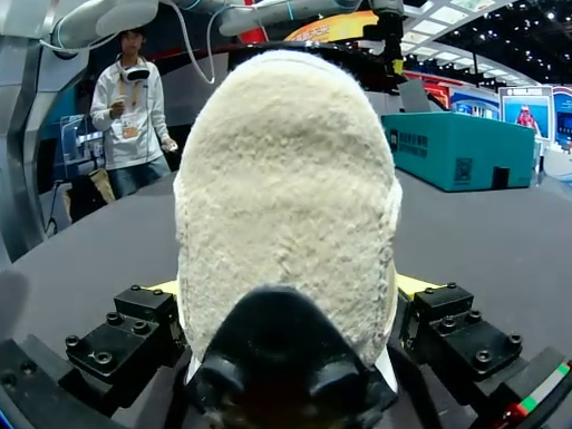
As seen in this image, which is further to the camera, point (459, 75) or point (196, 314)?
point (459, 75)

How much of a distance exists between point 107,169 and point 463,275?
5.027 ft

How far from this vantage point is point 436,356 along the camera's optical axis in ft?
0.170

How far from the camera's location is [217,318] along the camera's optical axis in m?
0.051

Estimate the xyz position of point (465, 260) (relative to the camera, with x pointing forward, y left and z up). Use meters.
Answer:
(0.164, -0.159, -0.045)

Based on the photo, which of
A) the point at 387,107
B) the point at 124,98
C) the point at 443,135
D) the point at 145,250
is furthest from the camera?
the point at 387,107

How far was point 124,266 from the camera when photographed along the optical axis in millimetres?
182

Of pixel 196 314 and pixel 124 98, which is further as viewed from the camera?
pixel 124 98

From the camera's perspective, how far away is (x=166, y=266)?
0.621 feet

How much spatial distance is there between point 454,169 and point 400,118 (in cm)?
23.2

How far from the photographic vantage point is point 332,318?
1.94 inches

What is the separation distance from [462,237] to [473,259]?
0.044 m

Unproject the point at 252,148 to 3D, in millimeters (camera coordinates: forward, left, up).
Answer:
(49, 7, 14)

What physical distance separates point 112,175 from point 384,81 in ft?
8.981

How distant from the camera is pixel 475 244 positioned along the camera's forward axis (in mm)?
183

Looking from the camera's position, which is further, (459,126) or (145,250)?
(459,126)

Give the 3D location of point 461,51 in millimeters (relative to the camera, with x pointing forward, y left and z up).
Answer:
(3837, -4687, 4209)

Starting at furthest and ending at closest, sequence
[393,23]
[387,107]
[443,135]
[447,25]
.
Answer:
[447,25]
[387,107]
[393,23]
[443,135]

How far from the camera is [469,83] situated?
4.291 m

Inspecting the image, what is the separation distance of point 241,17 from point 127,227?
68.6cm

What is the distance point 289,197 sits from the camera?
0.049 metres

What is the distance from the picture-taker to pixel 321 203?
49mm
